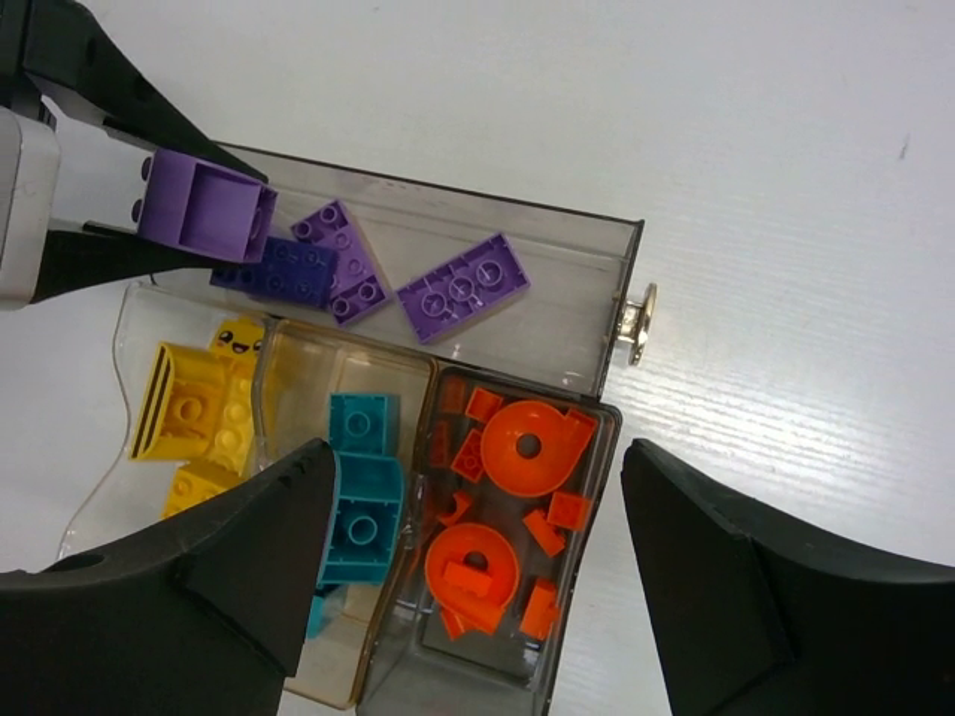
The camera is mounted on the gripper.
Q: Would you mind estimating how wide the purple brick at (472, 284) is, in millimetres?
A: Maybe 35 mm.
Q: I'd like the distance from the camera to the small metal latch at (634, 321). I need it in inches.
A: It's about 10.6 in away.
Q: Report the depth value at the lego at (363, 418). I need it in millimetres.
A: 304 mm or so.
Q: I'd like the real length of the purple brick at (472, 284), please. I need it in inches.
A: My estimate is 2.5 in.
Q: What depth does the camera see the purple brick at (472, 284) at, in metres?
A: Somewhere near 0.298 m.
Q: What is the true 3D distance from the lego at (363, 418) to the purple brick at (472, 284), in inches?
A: They're about 3.5 in apart.
